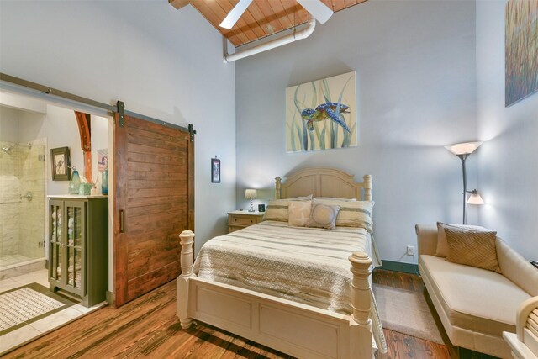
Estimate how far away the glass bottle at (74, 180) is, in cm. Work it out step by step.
Opposite edges: (75, 167), (70, 194)
Real span ≈ 34.9 cm
Span in pixels = sqrt((75 - 70)^2 + (194 - 167)^2) = 27 px
Focal length ≈ 210 px
Distance = focal length * real span / span in pixels = 210 * 34.9 / 27 = 271.4 cm
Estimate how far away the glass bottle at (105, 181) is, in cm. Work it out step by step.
Opposite edges: (105, 168), (104, 194)
Real span ≈ 29.4 cm
Span in pixels = sqrt((105 - 104)^2 + (194 - 168)^2) = 26 px
Distance = focal length * real span / span in pixels = 210 * 29.4 / 26 = 237.5 cm
